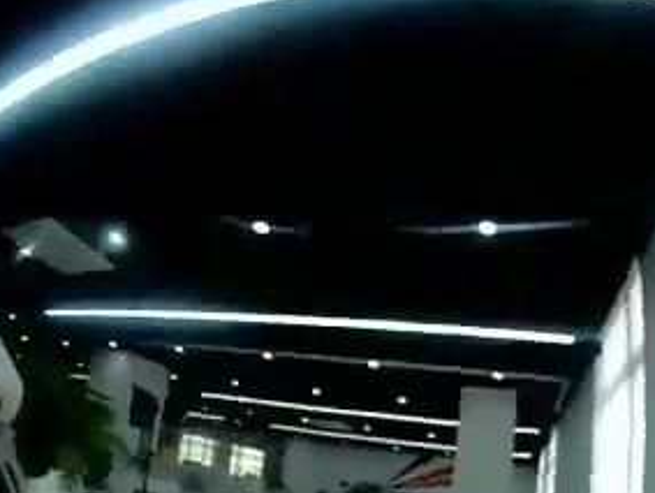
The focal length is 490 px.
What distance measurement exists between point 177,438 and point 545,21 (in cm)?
515.8

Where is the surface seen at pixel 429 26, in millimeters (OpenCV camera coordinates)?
(416, -1100, 2204)

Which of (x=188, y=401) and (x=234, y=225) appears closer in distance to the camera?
(x=234, y=225)

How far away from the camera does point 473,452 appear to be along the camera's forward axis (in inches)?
179.63

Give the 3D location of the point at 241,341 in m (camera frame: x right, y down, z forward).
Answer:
(-0.989, 1.028, 5.465)

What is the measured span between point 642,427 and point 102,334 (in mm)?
5929

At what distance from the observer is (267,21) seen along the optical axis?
7.779 feet

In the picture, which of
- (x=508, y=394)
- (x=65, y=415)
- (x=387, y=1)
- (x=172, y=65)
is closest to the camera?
(x=65, y=415)

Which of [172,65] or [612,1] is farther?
[172,65]

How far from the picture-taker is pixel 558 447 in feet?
14.420

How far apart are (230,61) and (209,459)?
13.317 ft

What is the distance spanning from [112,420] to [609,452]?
3.477 m

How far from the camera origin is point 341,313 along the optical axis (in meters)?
4.642

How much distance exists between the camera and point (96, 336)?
5.855m

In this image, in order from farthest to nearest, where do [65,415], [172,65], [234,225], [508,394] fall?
[508,394], [234,225], [172,65], [65,415]

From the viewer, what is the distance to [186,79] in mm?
2770

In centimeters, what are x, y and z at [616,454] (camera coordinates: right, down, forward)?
(200.0, 139.9, 274.1)

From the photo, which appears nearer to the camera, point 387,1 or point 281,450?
point 387,1

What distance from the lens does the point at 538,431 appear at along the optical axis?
4.566m

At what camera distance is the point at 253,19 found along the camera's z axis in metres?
2.363

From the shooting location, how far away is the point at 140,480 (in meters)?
4.078

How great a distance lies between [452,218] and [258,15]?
190.0cm

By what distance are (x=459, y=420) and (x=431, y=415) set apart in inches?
12.12
